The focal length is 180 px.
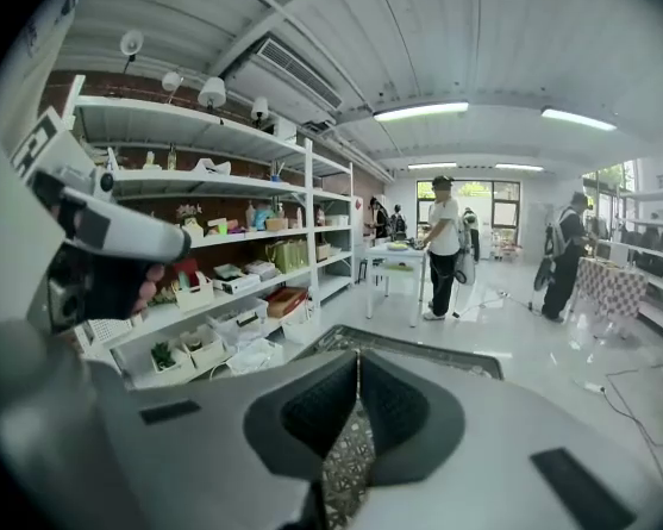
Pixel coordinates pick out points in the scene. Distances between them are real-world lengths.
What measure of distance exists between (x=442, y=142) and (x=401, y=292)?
3402 mm

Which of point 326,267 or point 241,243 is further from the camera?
point 326,267

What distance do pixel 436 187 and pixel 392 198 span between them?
4010 millimetres

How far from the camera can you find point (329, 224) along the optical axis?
235.2cm

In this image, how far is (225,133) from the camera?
1123 millimetres

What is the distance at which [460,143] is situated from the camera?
9.263 ft

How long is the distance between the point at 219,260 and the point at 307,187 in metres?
1.16

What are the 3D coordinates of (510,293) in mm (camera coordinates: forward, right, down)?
(1967, 2746, 483)

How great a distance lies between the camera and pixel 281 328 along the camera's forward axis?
72.79 inches

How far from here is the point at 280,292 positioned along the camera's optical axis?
7.017 feet

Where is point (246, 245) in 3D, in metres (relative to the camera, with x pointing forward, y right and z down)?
(1.919, -0.938, -0.204)

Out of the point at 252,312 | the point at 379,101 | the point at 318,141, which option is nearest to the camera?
the point at 252,312

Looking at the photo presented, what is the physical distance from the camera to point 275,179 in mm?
1528

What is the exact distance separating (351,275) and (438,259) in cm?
144.8

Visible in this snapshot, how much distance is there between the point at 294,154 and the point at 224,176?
3.188 feet

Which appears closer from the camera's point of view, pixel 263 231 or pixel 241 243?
pixel 263 231

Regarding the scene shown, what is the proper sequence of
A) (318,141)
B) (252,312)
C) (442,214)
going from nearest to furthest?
(252,312) < (442,214) < (318,141)

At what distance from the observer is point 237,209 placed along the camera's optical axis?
181.9cm

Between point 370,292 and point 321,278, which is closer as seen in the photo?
point 370,292

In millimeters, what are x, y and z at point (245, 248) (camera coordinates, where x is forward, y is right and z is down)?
(1912, -948, -178)

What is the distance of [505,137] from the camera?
1997 mm

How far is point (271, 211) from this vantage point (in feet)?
5.26

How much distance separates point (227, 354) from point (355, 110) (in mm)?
3399
